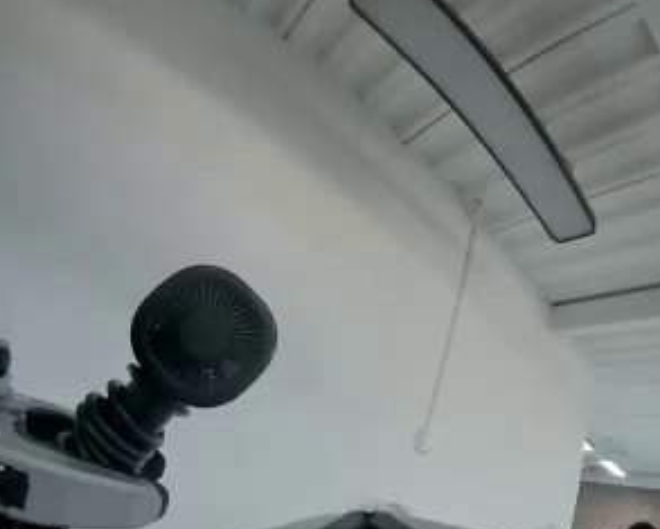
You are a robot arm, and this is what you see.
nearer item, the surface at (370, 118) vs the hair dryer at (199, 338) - The hair dryer at (199, 338).
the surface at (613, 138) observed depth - 1.145 m.
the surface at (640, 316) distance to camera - 1.516 m.
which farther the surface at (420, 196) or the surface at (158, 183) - The surface at (420, 196).
